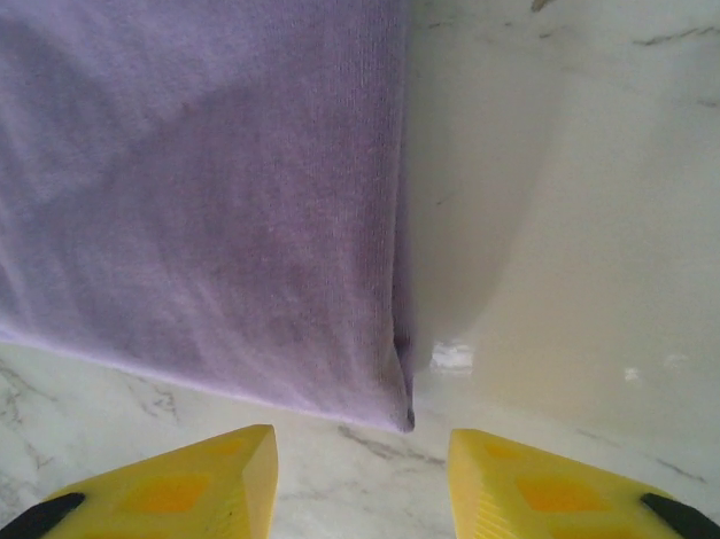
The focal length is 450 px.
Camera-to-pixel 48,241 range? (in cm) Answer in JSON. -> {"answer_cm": 11.5}
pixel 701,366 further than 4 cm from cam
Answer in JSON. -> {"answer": true}
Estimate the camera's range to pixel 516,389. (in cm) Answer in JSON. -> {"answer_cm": 9.9}
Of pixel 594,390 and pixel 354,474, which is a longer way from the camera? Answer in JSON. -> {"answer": "pixel 354,474"}
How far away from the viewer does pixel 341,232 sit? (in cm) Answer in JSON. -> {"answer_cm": 8.8}
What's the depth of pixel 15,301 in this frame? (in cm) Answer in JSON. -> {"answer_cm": 12.4}
